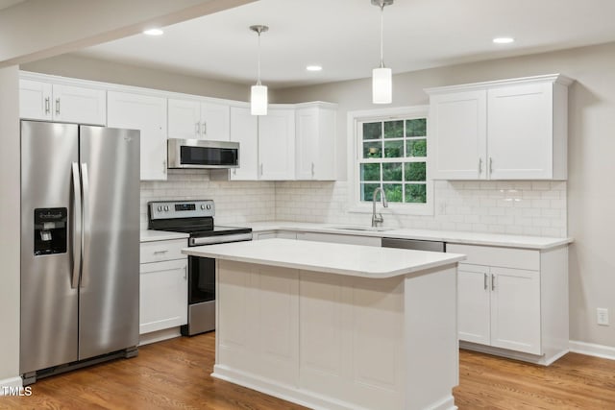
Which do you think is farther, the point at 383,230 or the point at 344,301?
the point at 383,230

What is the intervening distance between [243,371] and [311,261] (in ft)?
3.45

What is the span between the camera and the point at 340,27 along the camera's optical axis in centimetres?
408

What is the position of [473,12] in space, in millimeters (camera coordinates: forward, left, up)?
(3729, -1041, 1206)

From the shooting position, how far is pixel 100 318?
4305mm

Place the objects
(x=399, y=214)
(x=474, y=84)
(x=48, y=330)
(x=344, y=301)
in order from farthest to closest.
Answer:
(x=399, y=214)
(x=474, y=84)
(x=48, y=330)
(x=344, y=301)

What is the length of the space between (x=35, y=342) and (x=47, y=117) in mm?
1640

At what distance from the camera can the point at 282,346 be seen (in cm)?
367

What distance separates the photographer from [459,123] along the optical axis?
500 cm

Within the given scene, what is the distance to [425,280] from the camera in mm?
3254

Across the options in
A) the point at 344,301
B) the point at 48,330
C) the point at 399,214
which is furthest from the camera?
the point at 399,214

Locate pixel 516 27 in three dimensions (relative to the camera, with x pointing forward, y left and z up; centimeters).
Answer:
(406, -143, 122)

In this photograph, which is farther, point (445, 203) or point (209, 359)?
point (445, 203)

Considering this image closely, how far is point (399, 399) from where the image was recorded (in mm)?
3121

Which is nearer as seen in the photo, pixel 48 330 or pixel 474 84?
pixel 48 330

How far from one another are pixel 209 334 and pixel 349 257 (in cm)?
226

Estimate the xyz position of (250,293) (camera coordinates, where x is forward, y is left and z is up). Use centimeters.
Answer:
(383, 37, -57)

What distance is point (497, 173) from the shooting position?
4801mm

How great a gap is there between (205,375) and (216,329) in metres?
0.33

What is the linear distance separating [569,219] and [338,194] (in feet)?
7.62

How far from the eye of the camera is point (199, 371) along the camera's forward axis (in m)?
4.22

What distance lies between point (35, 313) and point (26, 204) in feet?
2.39

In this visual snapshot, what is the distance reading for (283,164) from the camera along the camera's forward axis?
614cm
